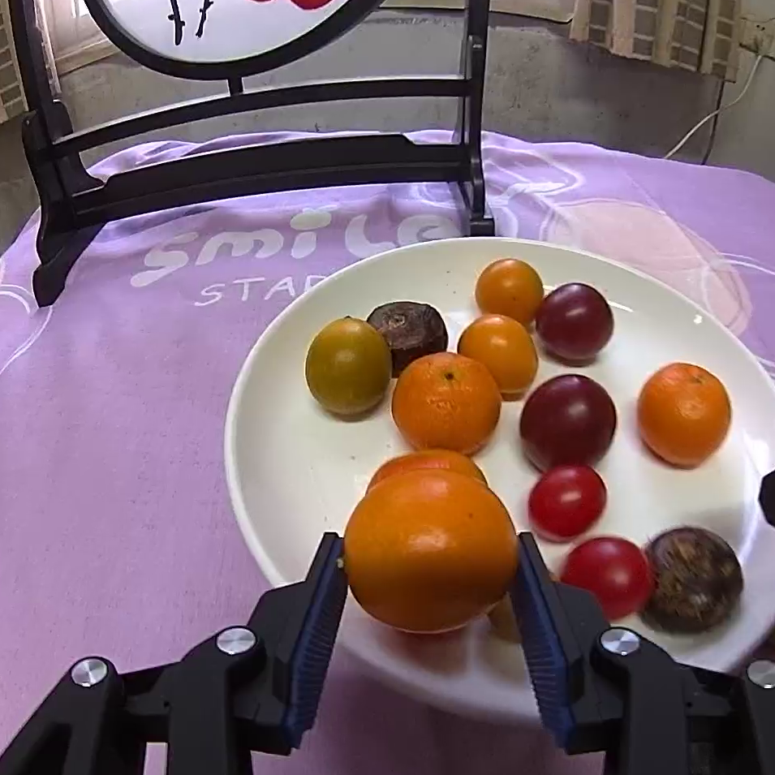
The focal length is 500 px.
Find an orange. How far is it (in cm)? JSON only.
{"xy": [431, 551], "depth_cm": 9.5}
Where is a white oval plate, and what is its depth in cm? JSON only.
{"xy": [300, 467], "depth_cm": 20.0}
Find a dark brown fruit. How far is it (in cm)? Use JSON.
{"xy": [701, 580], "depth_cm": 14.7}
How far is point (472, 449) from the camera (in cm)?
19.9
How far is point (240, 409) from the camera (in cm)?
19.0
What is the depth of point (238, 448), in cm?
17.7
